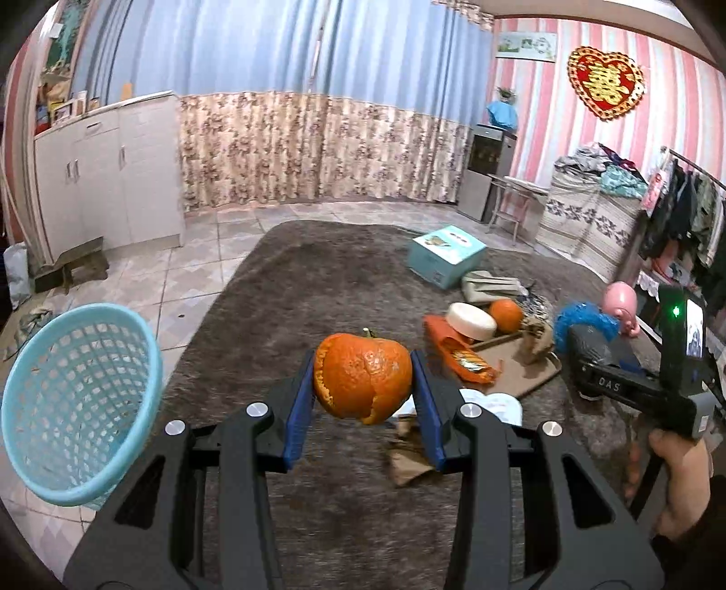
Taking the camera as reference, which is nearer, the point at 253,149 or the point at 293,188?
the point at 253,149

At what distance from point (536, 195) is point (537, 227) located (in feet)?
1.00

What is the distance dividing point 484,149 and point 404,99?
972 mm

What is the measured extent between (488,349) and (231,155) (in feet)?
7.23

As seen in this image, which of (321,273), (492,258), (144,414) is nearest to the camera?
(144,414)

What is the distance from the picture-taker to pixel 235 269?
131.0 centimetres

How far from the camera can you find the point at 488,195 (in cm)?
253.7

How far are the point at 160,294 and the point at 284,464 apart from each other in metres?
1.34

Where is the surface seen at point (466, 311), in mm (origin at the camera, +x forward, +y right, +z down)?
(302, 118, 25)

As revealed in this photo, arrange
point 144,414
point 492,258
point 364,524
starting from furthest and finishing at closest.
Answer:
point 492,258
point 144,414
point 364,524

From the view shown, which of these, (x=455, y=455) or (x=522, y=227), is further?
(x=522, y=227)

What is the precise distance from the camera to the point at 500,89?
215.8 cm

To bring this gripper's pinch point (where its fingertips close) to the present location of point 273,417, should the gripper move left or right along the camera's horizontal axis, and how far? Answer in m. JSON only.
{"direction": "left", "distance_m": 0.026}

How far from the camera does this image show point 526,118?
2.15 metres

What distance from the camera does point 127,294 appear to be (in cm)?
99.1

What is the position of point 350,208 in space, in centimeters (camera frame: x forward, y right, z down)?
(236.5, -9.6, -69.9)

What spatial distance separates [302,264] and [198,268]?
46.04 inches

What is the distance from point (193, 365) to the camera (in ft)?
0.70

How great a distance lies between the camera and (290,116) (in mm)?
1844

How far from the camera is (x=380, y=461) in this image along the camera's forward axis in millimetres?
170

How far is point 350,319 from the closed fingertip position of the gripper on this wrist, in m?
0.17

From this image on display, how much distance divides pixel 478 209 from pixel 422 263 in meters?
2.66

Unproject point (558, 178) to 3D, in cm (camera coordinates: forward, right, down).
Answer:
(169.3, 155.7, -88.0)

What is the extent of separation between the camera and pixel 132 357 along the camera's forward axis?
267 millimetres

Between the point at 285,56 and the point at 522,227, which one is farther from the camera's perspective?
the point at 522,227

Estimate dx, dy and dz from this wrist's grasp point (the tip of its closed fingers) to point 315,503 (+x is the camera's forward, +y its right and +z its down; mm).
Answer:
(6, -29, 99)

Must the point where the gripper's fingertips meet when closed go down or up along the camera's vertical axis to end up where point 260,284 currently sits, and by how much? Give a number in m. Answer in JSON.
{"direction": "up", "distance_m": 0.041}
